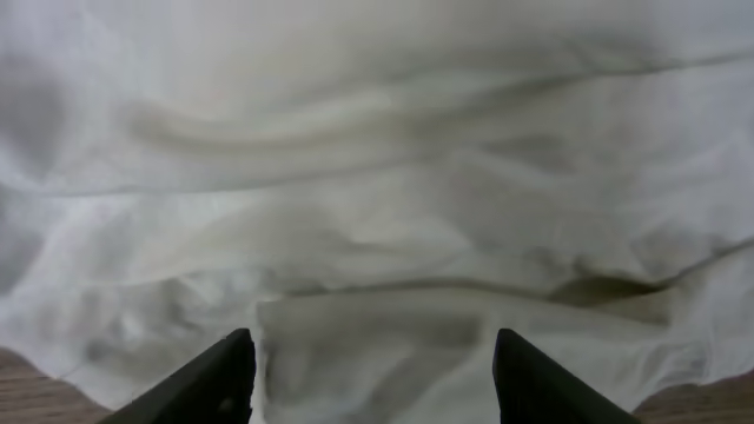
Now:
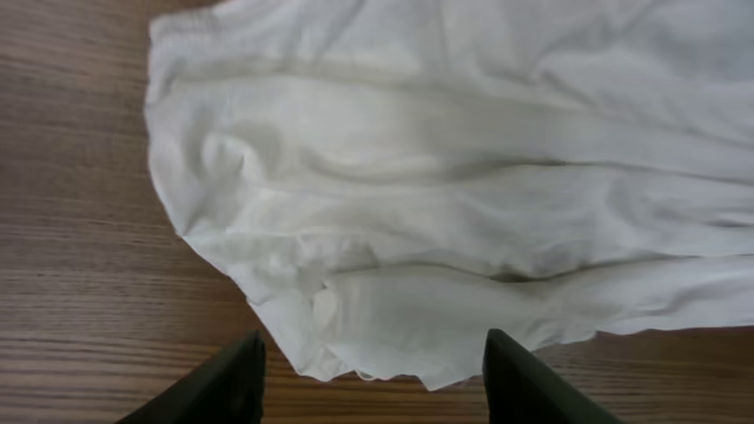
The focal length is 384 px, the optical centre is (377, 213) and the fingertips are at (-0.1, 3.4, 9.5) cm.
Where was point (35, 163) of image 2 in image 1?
out of view
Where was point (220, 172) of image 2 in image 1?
out of view
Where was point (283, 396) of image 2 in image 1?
out of view
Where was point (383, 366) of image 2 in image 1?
out of view
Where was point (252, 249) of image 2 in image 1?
[82, 314]
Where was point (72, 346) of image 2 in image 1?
out of view
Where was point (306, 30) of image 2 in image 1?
out of view
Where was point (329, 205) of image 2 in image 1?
[224, 211]
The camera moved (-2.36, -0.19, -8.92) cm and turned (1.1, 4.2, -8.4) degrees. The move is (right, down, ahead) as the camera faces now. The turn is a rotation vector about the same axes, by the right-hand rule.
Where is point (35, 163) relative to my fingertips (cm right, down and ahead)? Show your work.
Match in image 1: out of view, so can't triangulate
Depth by eye ≈ 16.0 cm
Right of the camera ≈ -14.4 cm
Down from the camera ≈ -2.1 cm
Offset = (right, down, depth) - fingertips = (-14.4, -2.1, 16.0) - (-0.1, 3.4, 9.5) = (-14.3, -5.5, 6.5) cm
Between the fingers? no
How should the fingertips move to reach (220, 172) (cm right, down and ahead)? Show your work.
Match in image 1: out of view, so can't triangulate
Depth by eye ≈ 17.7 cm
Right of the camera = (x - centre x) · depth / focal length = (220 - 377) · 17.7 / 384 = -7.2 cm
Down from the camera = (y - centre y) · depth / focal length = (172 - 213) · 17.7 / 384 = -1.9 cm
Offset = (right, down, depth) - fingertips = (-7.2, -1.9, 17.7) - (-0.1, 3.4, 9.5) = (-7.1, -5.3, 8.2) cm
Between the fingers? no
